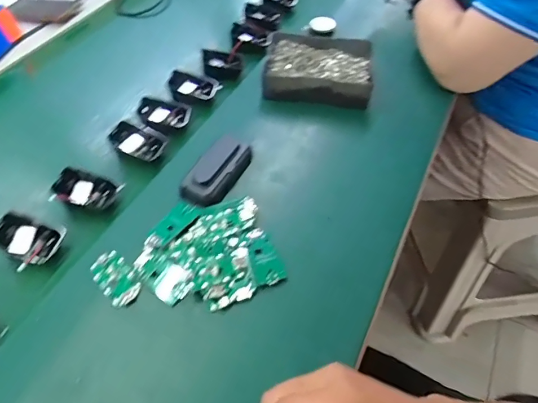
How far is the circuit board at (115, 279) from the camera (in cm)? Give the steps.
Edge pixels: (99, 256), (134, 300)
Actual size ≈ 5.8 cm
Apparent size = √((134 - 99)² + (300 - 256)²) = 56 px
Focal length ≈ 420 px
Depth = focal length · actual size / apparent size = 420 · 5.8 / 56 = 43.5 cm
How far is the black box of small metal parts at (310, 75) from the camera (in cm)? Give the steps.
Edge pixels: (263, 68), (373, 80)
Actual size ≈ 16.7 cm
Apparent size = √((373 - 263)² + (80 - 68)²) = 111 px
Depth = focal length · actual size / apparent size = 420 · 16.7 / 111 = 63.2 cm
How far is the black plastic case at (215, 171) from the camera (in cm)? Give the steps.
Edge pixels: (239, 142), (192, 203)
Actual size ≈ 9.4 cm
Apparent size = √((239 - 192)² + (203 - 142)²) = 77 px
Depth = focal length · actual size / apparent size = 420 · 9.4 / 77 = 51.3 cm
